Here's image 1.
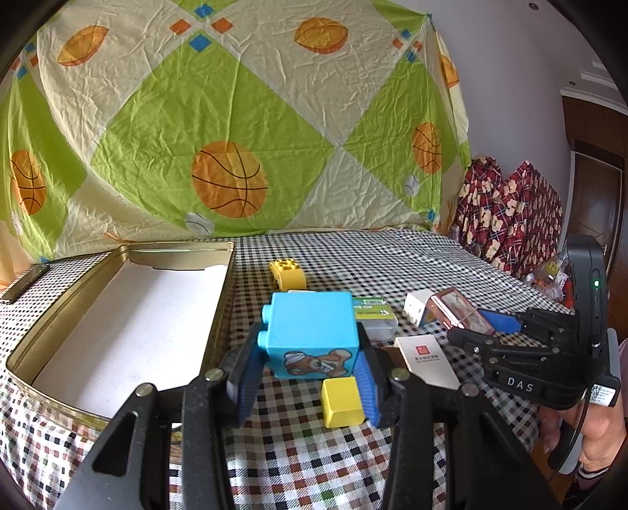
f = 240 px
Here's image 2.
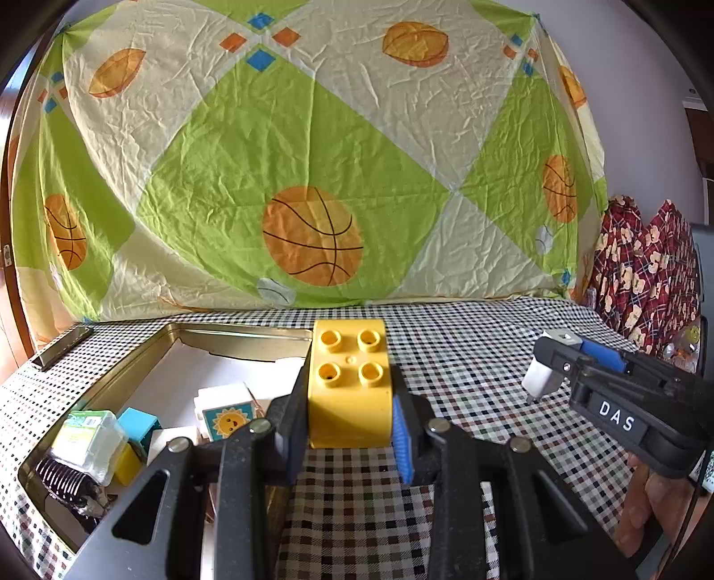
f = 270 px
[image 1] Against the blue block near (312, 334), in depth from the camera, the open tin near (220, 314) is farther.
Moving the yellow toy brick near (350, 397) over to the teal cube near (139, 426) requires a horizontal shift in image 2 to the left.
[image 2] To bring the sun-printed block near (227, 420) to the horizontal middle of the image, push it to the right.
